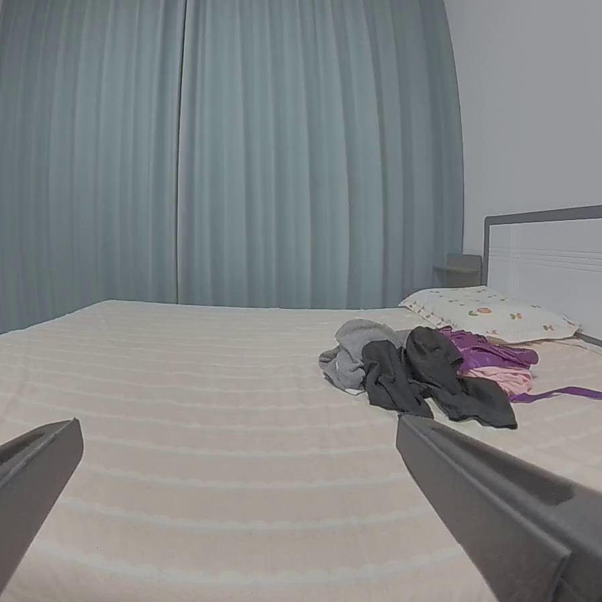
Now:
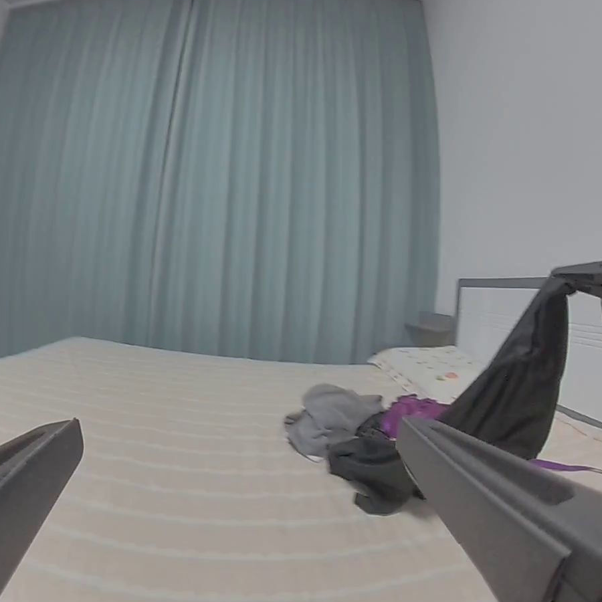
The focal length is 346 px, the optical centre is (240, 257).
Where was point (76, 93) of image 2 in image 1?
[83, 63]
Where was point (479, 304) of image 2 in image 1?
[507, 240]
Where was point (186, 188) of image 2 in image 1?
[203, 145]
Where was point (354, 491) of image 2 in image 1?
[396, 419]
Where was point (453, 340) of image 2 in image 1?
[483, 280]
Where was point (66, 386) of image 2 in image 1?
[101, 343]
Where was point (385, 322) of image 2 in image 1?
[414, 265]
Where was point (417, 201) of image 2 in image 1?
[439, 141]
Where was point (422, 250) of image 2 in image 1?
[447, 190]
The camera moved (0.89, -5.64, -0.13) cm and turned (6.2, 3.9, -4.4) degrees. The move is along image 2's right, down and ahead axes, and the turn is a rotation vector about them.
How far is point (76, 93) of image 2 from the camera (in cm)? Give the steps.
In image 1: (83, 63)
Lens distortion: too large to triangulate
Estimated depth ~ 213.0 cm
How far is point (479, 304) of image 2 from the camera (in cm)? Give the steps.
In image 1: (507, 240)
Lens distortion: too large to triangulate
Estimated depth ~ 140.5 cm
